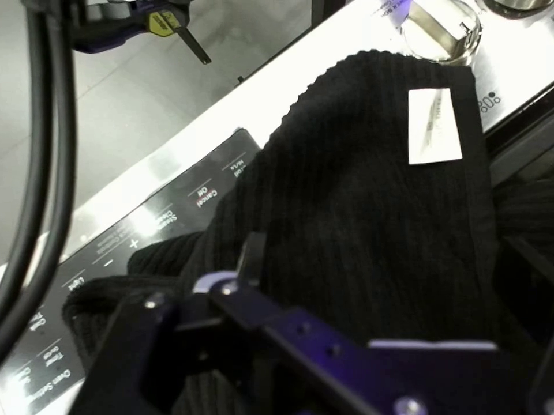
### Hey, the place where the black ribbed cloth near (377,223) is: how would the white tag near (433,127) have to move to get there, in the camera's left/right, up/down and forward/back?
1.4 inches to the left, 2.0 inches down and 1.2 inches back.

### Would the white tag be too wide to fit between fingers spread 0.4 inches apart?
Yes.

